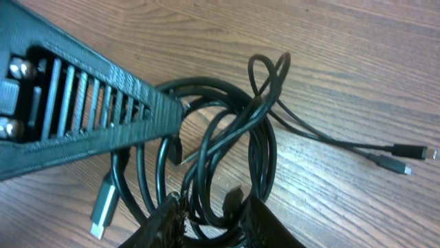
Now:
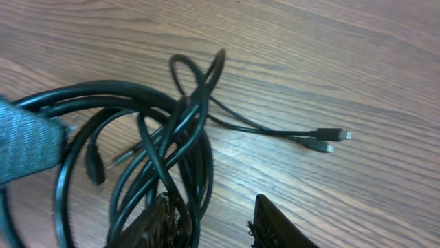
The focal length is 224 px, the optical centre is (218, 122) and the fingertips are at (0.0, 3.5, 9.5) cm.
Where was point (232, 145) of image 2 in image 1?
[294, 151]
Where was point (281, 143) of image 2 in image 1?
[347, 153]
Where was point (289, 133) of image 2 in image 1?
[357, 146]
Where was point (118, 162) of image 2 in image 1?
[188, 159]
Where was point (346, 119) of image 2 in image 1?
[425, 134]
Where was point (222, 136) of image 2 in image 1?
[285, 141]
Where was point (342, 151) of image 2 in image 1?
[420, 169]
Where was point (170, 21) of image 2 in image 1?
[239, 30]
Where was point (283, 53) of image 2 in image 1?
[354, 61]
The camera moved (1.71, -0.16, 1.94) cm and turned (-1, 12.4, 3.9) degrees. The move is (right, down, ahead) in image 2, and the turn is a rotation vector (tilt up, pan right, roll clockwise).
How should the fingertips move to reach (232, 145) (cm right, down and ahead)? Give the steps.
Same point in image 1: (294, 151)
Lens distortion: small, but the parallax is too slight for a reliable depth
Estimated depth: about 25.1 cm
Right of the camera = (x - centre x) * depth / focal length = (232 - 218) * 25.1 / 224 = 1.6 cm
Down from the camera = (y - centre y) * depth / focal length = (145 - 122) * 25.1 / 224 = 2.6 cm
From the fingertips = (right, down, depth) - fingertips = (1.6, 2.6, 25.1) - (0.0, 3.5, 9.5) = (1.6, -0.9, 15.6) cm
Would closing now pinch that exact spot? no
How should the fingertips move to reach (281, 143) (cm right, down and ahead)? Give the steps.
Same point in image 1: (347, 153)
Lens distortion: small
Corrected for the turn = (347, 153) rotated by (1, -12.4, -3.9) degrees = (290, 140)
Shift in x = 290 - 281 = 9 px, too small to triangulate
Estimated depth: about 25.2 cm
Right of the camera = (x - centre x) * depth / focal length = (281 - 218) * 25.2 / 224 = 7.1 cm
Down from the camera = (y - centre y) * depth / focal length = (143 - 122) * 25.2 / 224 = 2.4 cm
From the fingertips = (right, down, depth) - fingertips = (7.1, 2.4, 25.2) - (0.0, 3.5, 9.5) = (7.1, -1.1, 15.7) cm
Would closing now pinch that exact spot? no
